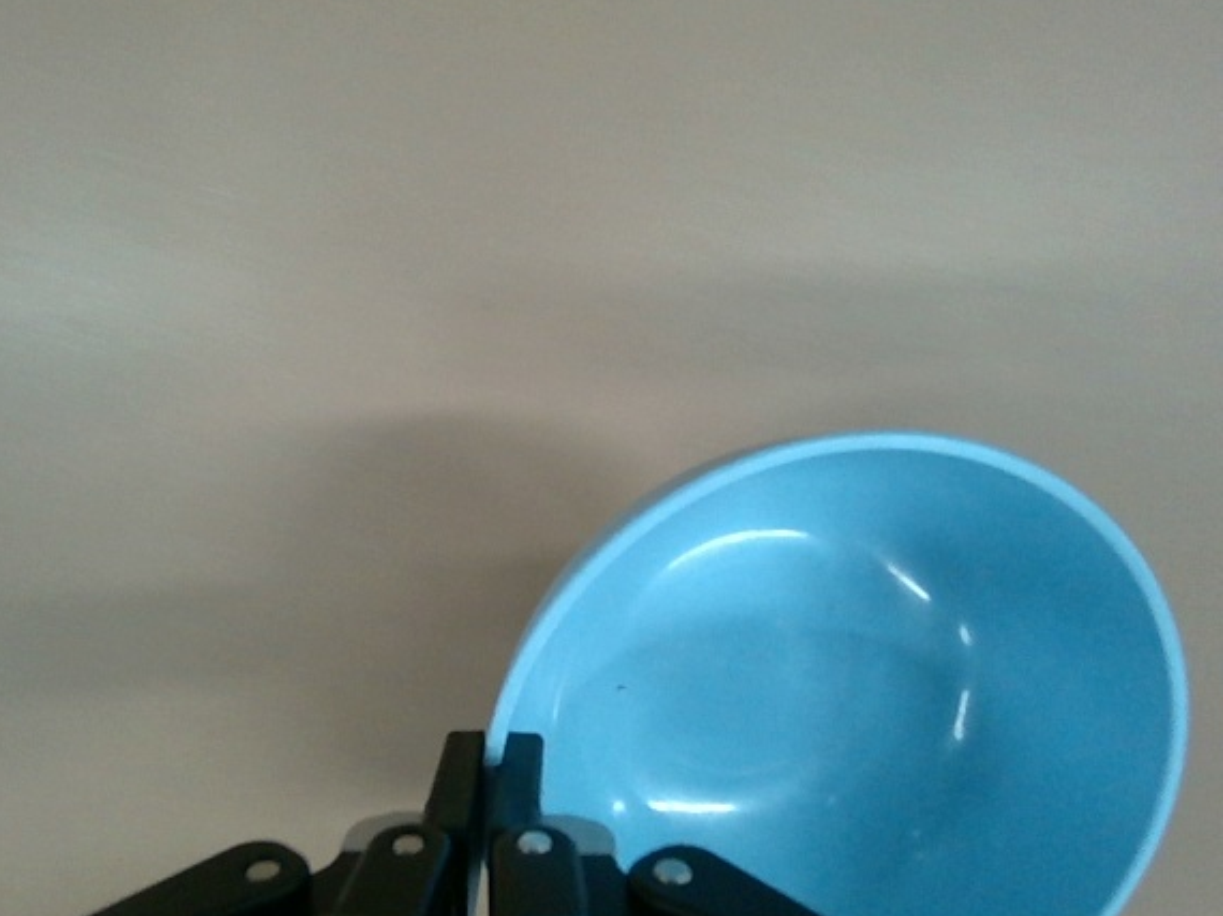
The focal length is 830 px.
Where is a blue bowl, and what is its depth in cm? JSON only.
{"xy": [872, 668], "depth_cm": 18.8}
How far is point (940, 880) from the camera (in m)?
0.18
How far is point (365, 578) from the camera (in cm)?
27.6
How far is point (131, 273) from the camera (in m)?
0.25
